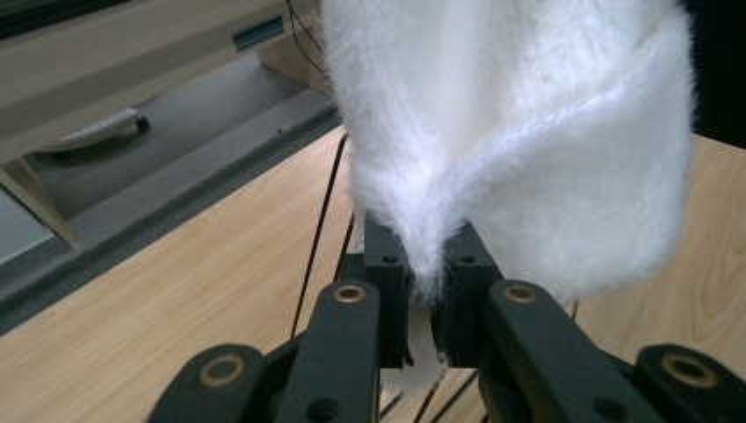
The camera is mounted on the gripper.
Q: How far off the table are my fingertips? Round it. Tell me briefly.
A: I'd estimate 0.23 m.
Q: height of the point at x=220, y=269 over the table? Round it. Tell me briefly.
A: Its height is 0.00 m.
